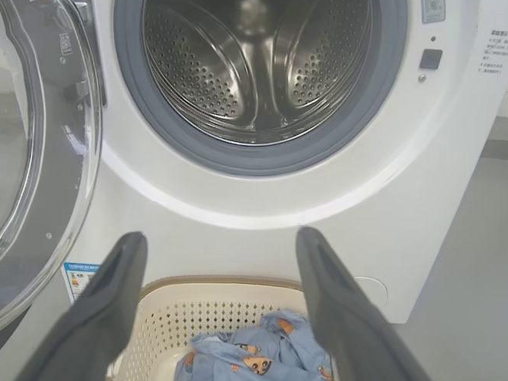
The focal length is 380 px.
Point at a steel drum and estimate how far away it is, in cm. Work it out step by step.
Position in the image: (259, 45)
Edges: (144, 25), (370, 25)
Span in the image = 370 - 144 = 226 px
Physical span ~ 26.2 cm
Depth = focal length * physical span / span in the image = 380 * 26.2 / 226 = 44.1 cm
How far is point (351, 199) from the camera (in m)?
0.52
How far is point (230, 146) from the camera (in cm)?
52.6
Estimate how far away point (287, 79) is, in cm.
49.2
